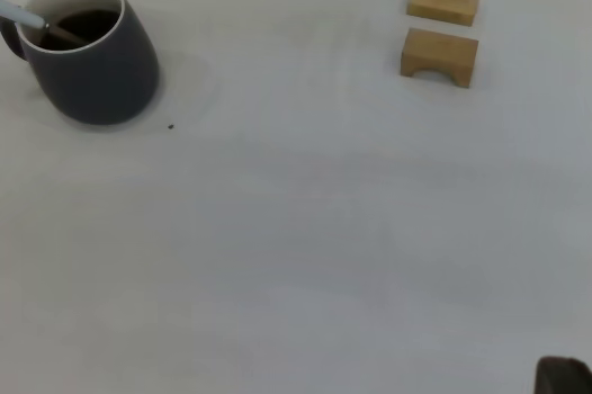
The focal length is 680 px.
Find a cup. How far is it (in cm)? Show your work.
Pixel: (96, 70)
Opposite edges: (42, 88), (136, 16)
Apparent size = √((136 − 42)² + (88 − 16)²) = 118 px
True size ≈ 9.3 cm
Distance from the camera = focal length × true size ÷ apparent size = 680 × 9.3 ÷ 118 = 53.6 cm
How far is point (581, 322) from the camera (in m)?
0.491
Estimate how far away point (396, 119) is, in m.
0.575
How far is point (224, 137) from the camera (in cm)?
56.4
